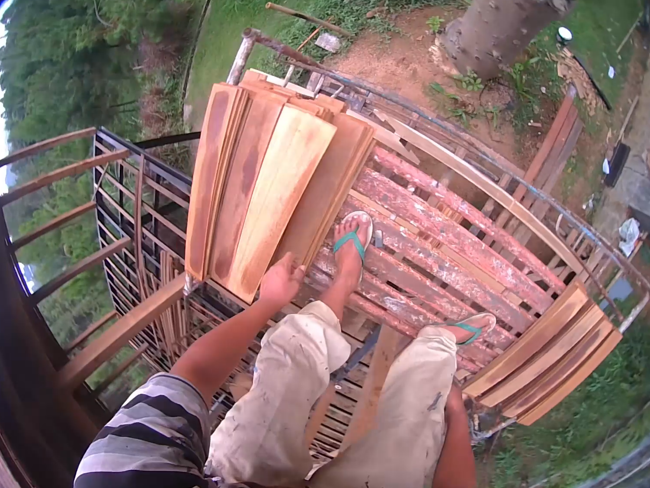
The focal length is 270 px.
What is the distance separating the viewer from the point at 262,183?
607 millimetres

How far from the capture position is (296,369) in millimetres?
418

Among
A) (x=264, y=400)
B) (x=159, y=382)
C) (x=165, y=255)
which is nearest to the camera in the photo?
(x=159, y=382)

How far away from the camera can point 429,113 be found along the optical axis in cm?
166.2

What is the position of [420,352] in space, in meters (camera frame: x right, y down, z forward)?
(0.252, 0.287, 0.631)

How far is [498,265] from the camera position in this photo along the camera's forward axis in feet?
2.057

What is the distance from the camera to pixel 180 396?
0.209 meters

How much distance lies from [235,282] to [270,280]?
0.852ft

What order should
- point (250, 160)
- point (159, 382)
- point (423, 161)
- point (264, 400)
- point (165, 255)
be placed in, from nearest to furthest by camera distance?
point (159, 382)
point (264, 400)
point (250, 160)
point (423, 161)
point (165, 255)

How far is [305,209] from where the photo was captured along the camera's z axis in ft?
2.251

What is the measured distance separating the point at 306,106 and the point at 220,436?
2.213ft

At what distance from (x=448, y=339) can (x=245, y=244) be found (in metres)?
0.623

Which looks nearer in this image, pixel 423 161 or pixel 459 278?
pixel 459 278

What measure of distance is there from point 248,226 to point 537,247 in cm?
238.9

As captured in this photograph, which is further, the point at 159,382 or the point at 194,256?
the point at 194,256

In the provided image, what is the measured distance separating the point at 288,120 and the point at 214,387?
0.521 m

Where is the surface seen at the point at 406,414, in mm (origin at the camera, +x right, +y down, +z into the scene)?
(175, 365, 466)

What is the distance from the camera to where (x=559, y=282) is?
53.4 cm

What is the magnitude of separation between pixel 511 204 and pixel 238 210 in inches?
71.61

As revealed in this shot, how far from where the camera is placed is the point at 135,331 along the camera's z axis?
1.139m

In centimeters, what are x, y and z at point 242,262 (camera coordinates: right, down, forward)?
(-23.3, 5.1, 72.2)

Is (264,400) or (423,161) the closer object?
(264,400)

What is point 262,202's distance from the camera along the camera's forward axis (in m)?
0.625
